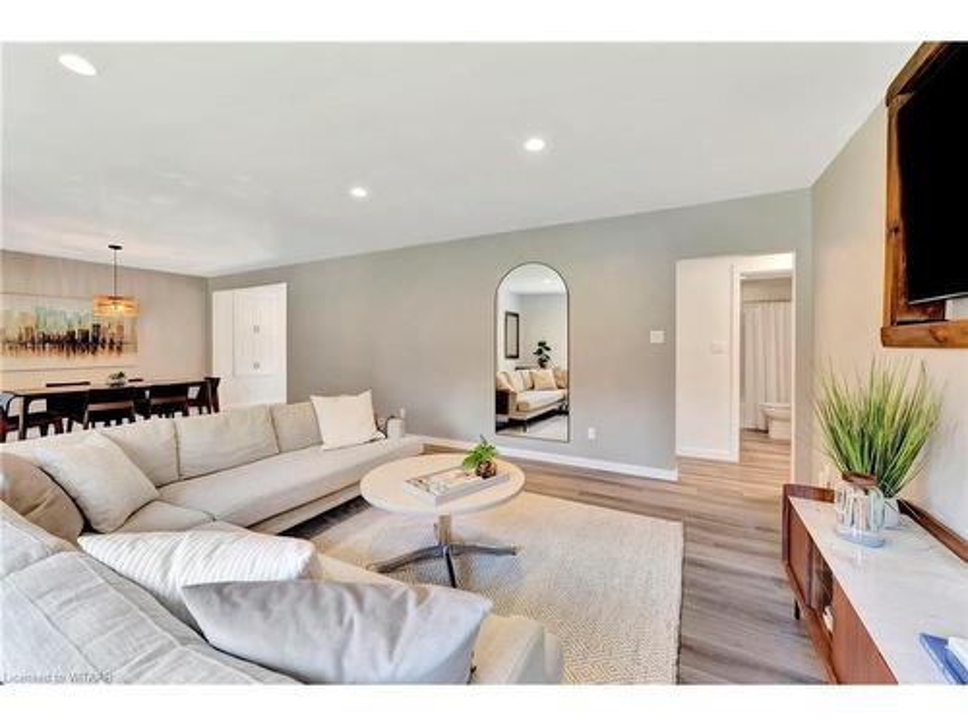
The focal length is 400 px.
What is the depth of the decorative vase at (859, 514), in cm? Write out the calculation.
Opposite edges: (859, 475), (859, 544)
Real size ≈ 24.5 cm
Size in pixels = 544 − 475 = 69 px
Distance = focal length × real size ÷ size in pixels = 400 × 24.5 ÷ 69 = 142.0 cm
